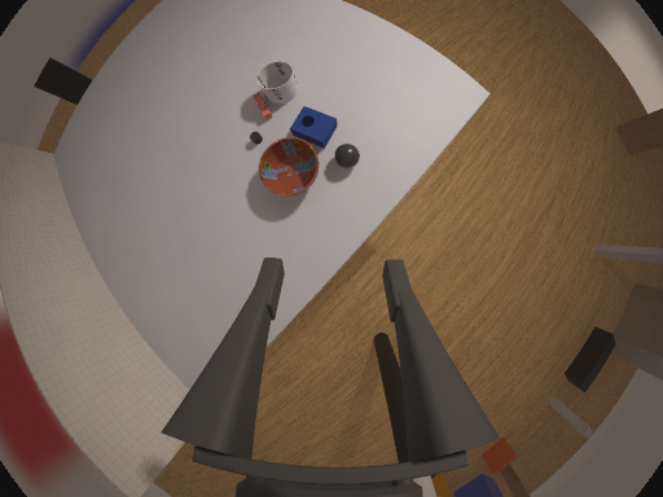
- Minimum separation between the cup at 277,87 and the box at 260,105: 0.8 cm
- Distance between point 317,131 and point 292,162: 6.8 cm
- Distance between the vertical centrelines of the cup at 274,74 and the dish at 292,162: 16.9 cm
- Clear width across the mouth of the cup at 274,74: 6.1 cm
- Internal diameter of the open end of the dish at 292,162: 8.8 cm
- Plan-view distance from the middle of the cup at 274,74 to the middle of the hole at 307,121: 10.2 cm
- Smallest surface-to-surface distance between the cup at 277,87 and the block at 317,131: 4.2 cm
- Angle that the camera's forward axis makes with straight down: 5°
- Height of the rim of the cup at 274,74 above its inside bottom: 5.2 cm
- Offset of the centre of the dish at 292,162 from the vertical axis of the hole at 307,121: 8.4 cm
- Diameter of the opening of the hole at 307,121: 2.1 cm
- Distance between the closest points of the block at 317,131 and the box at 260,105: 5.4 cm
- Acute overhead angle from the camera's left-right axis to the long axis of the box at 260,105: 63°
